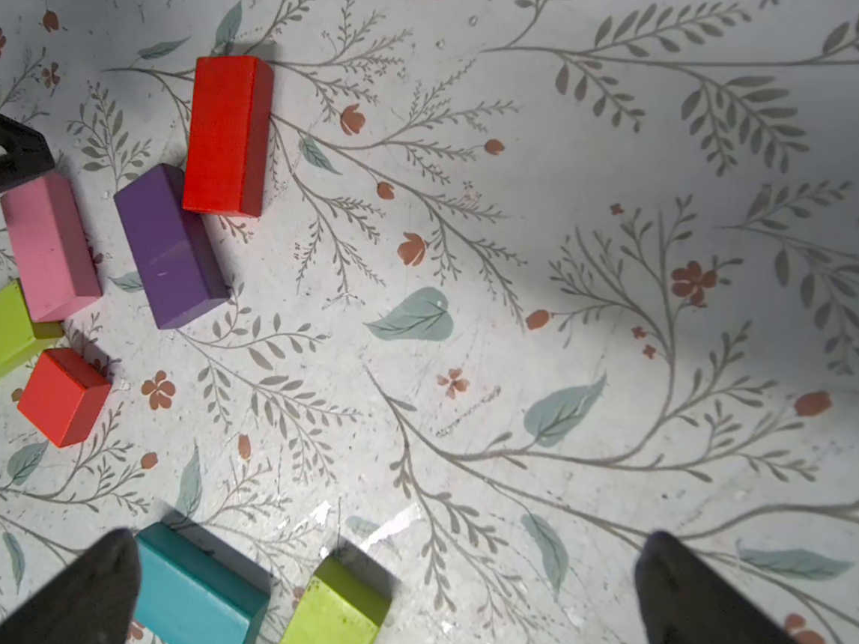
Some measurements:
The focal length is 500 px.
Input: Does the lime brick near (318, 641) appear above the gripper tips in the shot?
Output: no
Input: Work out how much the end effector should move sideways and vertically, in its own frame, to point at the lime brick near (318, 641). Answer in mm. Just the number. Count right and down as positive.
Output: [-28, 106]
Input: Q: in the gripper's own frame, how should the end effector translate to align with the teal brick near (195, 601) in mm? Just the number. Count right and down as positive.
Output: [-78, 108]
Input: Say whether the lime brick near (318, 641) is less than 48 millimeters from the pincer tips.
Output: no
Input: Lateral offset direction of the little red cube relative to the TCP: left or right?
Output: left
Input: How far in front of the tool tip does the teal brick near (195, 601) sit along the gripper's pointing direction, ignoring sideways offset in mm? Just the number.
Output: 60
